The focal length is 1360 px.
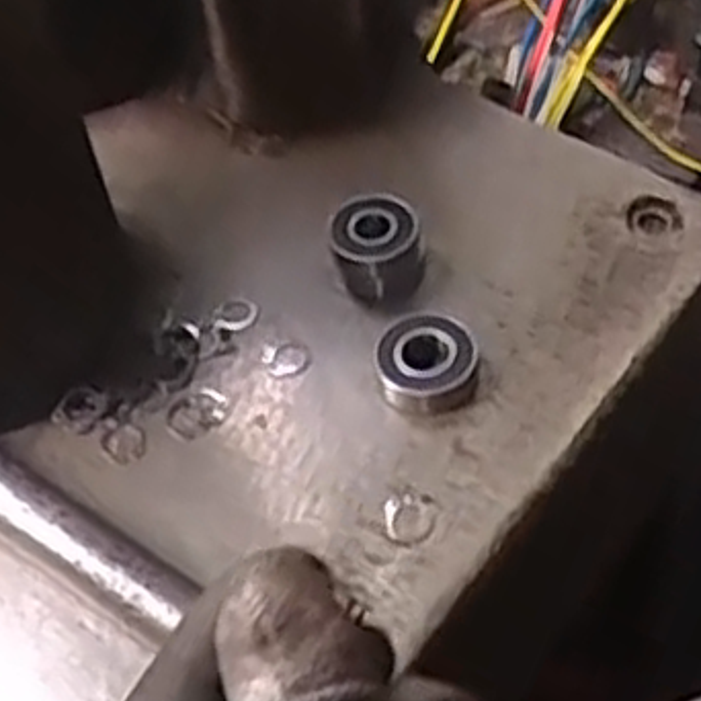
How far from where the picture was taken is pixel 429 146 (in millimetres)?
517

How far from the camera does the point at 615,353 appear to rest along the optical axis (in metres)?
0.441

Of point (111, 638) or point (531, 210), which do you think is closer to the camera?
point (111, 638)

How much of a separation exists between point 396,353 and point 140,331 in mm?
92

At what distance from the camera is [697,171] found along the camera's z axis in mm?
606

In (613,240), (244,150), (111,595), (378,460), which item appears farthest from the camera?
(244,150)

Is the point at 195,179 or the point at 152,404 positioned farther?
the point at 195,179

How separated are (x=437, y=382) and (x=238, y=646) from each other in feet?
0.651

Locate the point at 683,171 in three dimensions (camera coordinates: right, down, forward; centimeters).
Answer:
(15.1, -8.1, 61.1)

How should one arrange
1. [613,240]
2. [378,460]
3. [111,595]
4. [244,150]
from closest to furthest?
[111,595], [378,460], [613,240], [244,150]

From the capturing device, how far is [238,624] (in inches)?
9.47

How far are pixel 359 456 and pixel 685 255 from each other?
5.32 inches

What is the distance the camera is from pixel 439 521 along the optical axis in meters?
0.410

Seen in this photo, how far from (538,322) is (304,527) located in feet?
0.349

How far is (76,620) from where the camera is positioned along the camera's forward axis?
402 mm

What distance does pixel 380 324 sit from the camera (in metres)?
0.459

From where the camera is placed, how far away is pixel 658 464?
82.5cm

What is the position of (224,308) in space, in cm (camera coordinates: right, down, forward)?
(-4.3, -1.4, 47.2)

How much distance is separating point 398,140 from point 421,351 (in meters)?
0.117

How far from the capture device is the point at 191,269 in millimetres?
484

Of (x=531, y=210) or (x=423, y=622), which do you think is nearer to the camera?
(x=423, y=622)

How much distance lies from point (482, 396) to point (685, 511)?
1.445 feet

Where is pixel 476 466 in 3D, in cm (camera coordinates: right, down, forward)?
(3.9, 3.6, 42.1)
